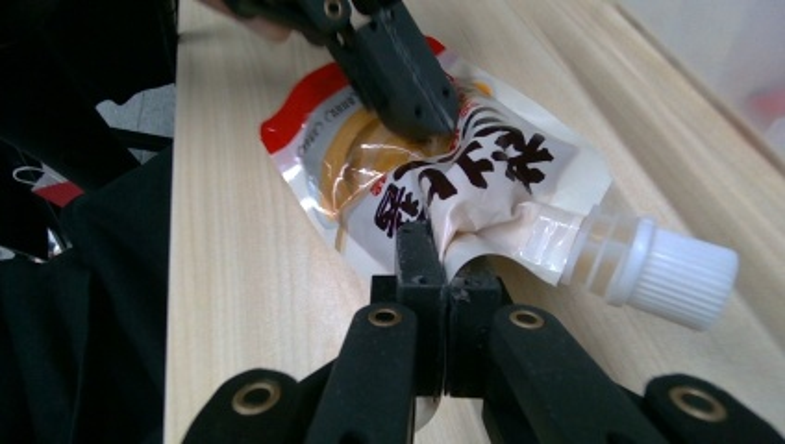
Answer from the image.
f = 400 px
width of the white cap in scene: 1.7 cm
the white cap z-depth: 8.1 cm
